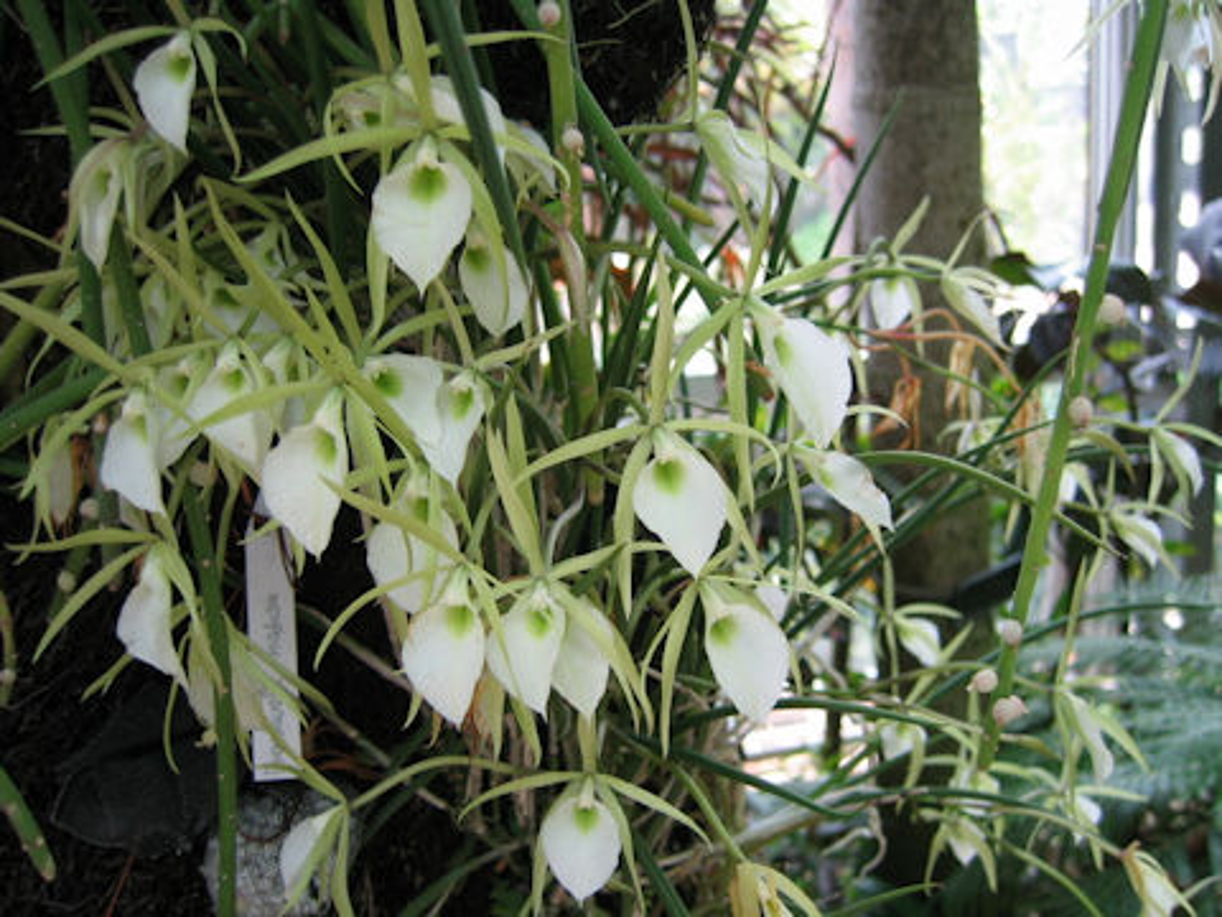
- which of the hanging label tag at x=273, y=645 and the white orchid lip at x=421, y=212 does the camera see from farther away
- the hanging label tag
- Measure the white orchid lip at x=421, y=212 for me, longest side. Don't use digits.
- four centimetres
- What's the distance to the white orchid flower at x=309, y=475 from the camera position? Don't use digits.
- fifty-one centimetres
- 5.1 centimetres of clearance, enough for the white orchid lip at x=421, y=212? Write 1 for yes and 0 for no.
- 1
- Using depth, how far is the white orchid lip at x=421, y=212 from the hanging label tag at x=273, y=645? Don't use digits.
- twenty-one centimetres
